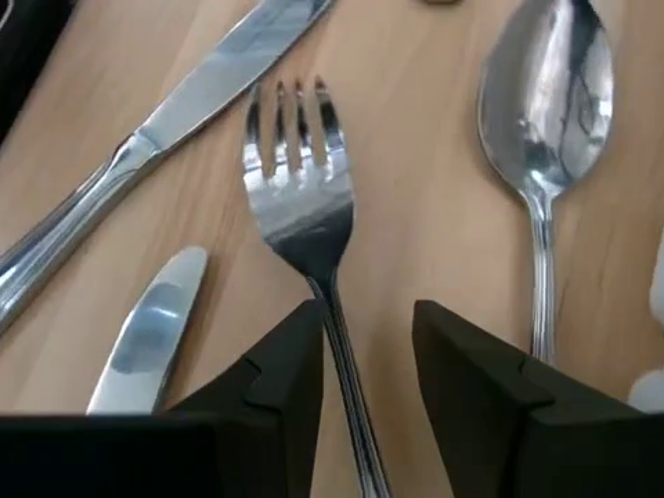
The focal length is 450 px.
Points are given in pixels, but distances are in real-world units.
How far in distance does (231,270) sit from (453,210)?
0.07 metres

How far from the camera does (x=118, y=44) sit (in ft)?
0.53

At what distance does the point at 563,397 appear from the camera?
6.1 cm

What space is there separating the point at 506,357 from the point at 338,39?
0.12 m

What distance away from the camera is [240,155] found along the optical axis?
5.75 inches

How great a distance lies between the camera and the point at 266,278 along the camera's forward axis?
0.14 metres

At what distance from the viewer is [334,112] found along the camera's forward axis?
0.13 metres

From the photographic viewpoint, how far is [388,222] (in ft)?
0.45

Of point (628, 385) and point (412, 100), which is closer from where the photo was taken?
point (628, 385)

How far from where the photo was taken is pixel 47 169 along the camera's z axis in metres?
0.15

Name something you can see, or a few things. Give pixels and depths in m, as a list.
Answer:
- fork (298, 208): 0.123 m
- shiny metal spoon bowl (549, 76): 0.127 m

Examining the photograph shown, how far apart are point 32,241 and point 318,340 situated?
4.21 inches

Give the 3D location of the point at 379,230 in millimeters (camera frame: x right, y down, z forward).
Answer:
(14, -6, 137)

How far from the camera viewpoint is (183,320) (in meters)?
0.13

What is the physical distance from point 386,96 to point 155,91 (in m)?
0.08

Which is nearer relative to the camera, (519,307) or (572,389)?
(572,389)

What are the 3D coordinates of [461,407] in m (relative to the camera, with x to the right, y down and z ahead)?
(0.022, 0.027, 0.078)

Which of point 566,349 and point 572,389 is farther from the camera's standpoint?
point 566,349
